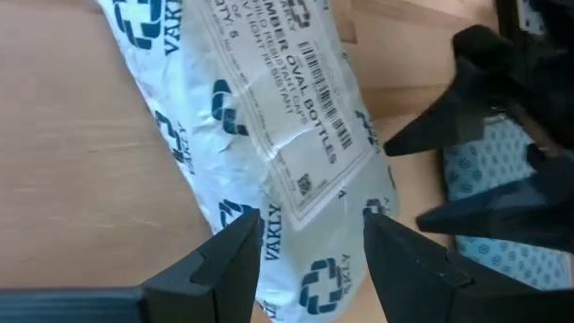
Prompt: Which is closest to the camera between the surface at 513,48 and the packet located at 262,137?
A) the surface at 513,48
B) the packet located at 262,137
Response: B) the packet located at 262,137

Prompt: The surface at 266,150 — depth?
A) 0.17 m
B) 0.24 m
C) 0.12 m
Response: C) 0.12 m

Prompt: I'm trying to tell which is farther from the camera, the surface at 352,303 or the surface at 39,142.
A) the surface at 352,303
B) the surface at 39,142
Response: A) the surface at 352,303

